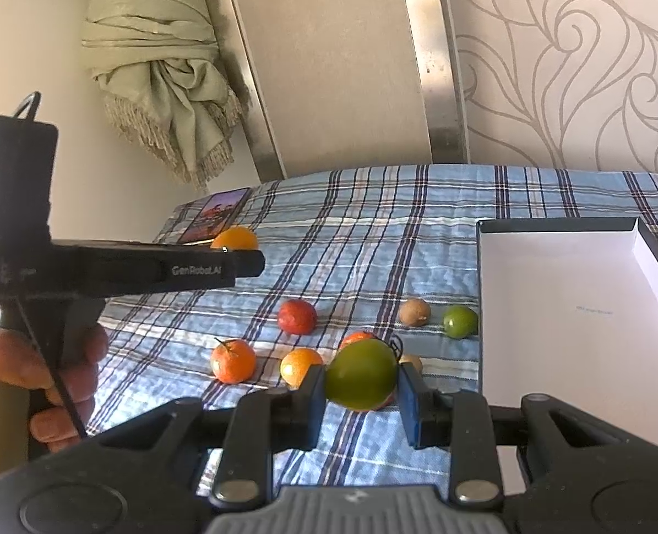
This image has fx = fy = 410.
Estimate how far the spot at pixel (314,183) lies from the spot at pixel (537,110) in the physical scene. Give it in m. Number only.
0.381

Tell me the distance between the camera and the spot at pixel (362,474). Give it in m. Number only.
0.232

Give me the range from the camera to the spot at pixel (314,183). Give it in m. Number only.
0.597

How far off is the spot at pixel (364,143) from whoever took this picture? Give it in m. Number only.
0.670

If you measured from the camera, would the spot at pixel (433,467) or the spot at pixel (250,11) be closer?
spot at pixel (433,467)

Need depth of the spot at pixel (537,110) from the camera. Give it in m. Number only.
0.568

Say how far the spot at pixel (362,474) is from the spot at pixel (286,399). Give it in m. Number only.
0.172

